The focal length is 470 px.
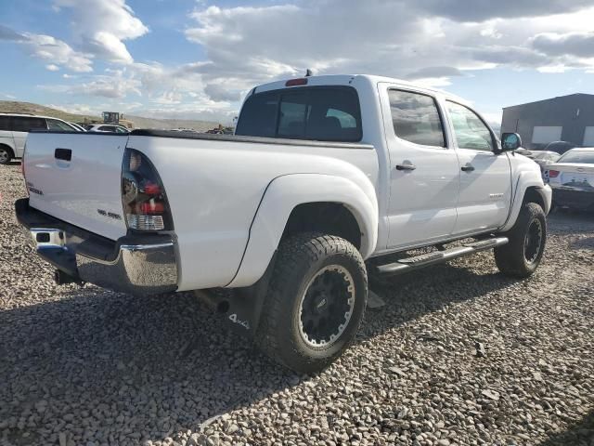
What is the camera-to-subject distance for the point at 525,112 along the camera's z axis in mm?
42219

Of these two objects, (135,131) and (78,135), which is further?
(78,135)

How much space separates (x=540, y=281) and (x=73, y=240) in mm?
5091

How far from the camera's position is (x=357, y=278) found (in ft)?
10.4

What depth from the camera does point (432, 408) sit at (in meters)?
2.79

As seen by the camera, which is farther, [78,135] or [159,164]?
[78,135]

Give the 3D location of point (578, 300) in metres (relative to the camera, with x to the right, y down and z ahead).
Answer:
(2.94, 0.81, 4.86)

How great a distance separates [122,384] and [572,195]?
32.8ft

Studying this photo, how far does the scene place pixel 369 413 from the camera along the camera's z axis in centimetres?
271

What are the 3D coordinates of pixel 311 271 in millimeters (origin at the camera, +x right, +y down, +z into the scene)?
(89, 300, 2863)

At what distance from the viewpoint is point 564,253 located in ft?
23.2

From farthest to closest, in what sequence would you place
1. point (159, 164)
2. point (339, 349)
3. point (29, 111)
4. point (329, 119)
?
point (29, 111) → point (329, 119) → point (339, 349) → point (159, 164)

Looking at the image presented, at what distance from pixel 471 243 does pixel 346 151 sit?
7.37ft

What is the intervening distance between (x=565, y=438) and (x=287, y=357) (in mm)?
1634

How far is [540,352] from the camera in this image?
3.62 m

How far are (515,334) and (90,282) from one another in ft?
10.9

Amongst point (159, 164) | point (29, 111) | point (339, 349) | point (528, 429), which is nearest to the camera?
point (159, 164)

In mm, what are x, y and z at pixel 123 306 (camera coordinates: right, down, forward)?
(-1497, 718, 4023)

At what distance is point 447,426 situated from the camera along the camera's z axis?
2.65 metres

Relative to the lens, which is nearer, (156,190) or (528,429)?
(156,190)

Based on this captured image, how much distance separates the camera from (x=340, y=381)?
3049mm

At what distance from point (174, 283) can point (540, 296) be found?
4134 millimetres

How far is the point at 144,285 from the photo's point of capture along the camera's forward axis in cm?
231
